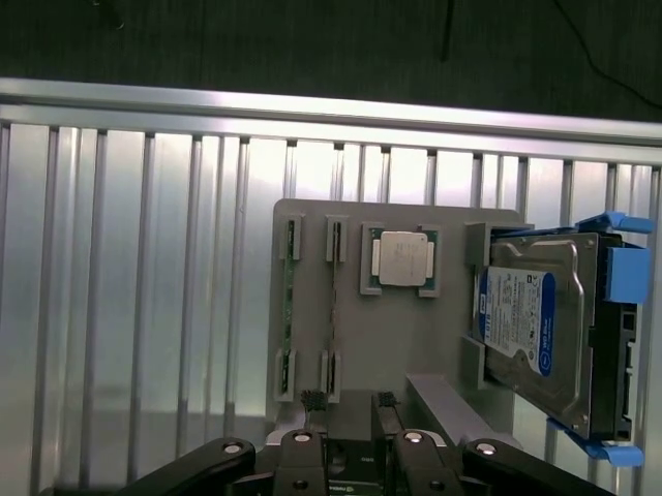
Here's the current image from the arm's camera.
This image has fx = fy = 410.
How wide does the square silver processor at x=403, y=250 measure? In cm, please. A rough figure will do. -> 4 centimetres
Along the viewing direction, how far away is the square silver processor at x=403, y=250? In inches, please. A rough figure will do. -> 13 inches
